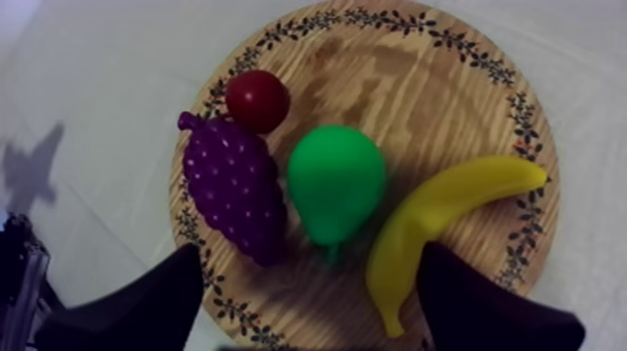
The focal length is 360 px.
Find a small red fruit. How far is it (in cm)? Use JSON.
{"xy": [257, 101], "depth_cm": 27.2}
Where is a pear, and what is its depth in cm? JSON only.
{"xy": [337, 182], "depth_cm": 23.4}
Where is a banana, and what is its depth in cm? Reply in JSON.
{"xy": [438, 219], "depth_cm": 23.3}
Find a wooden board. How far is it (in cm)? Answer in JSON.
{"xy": [438, 92], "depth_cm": 27.5}
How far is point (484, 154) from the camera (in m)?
0.26
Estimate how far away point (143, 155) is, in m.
0.34
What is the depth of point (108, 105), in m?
0.36
